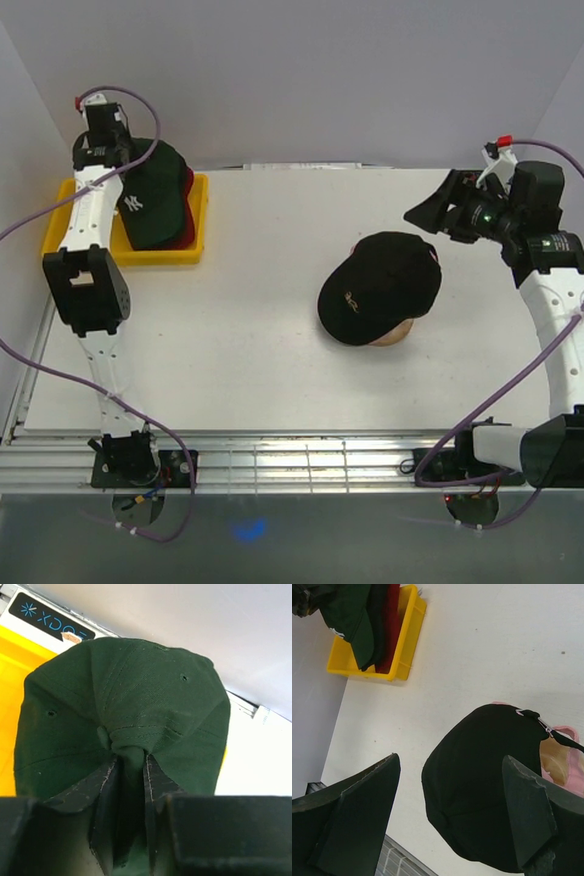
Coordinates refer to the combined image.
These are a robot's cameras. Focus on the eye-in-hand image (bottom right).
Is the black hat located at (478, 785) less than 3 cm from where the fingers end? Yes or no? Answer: no
